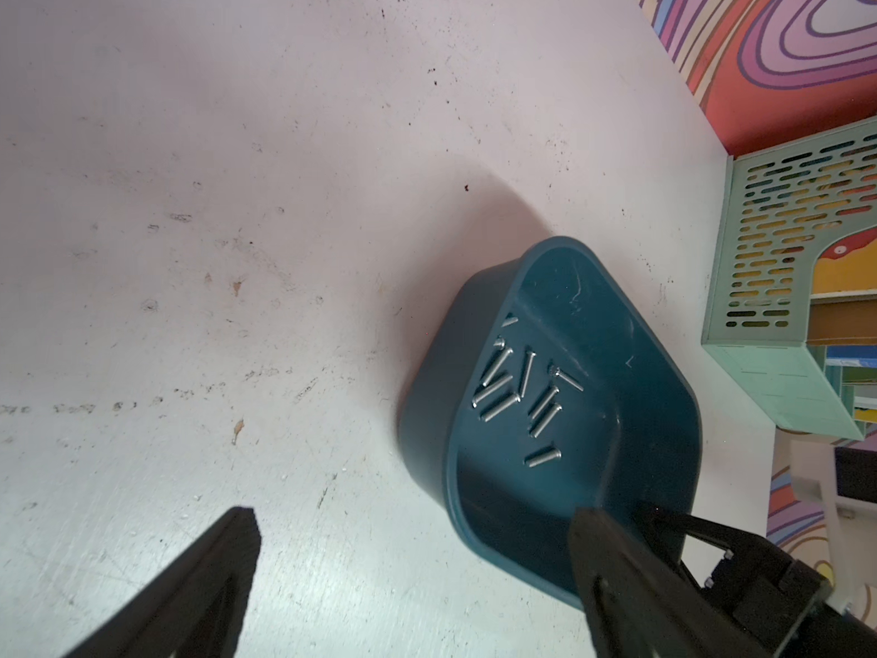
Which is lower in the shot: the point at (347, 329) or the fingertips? In the shot, the fingertips appear lower than the point at (347, 329).
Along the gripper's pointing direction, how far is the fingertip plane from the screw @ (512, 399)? Around 15.0 cm forward.
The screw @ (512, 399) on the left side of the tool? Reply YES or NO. NO
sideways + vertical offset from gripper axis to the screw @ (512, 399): The gripper should go 7.2 cm right and 8.0 cm down.
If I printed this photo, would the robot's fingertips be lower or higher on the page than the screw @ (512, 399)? The robot's fingertips are lower in the photo.
